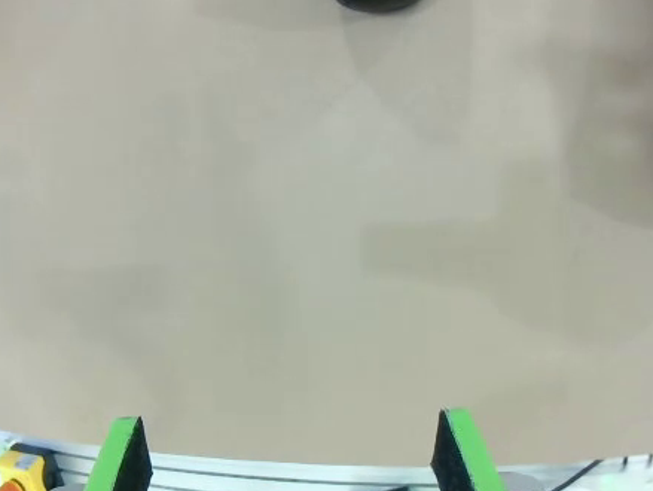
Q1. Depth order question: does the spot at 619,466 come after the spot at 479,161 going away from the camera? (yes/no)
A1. yes

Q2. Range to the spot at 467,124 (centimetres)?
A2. 30.0

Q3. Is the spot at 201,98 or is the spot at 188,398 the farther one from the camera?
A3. spot at 188,398

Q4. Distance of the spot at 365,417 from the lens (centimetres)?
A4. 36.1

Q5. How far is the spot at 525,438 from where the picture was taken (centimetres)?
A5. 34.0

